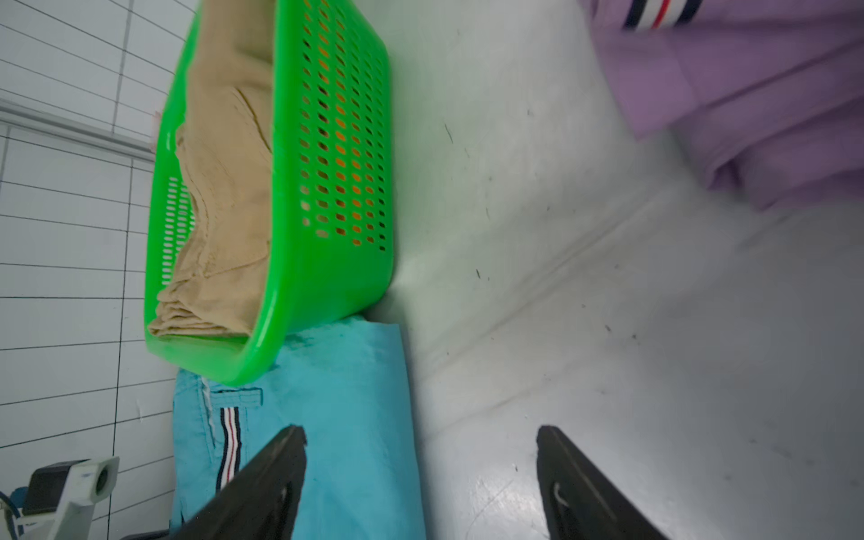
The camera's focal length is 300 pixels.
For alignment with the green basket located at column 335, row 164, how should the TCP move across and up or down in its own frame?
Left: 49 millimeters and up: 63 millimeters.
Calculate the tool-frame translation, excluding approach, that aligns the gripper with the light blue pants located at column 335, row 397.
Left: 57 millimeters and down: 65 millimeters.
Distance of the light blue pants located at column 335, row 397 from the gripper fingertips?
115 millimeters.
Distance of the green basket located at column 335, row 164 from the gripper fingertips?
133 millimeters.
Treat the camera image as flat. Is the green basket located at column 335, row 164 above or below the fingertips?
Above.
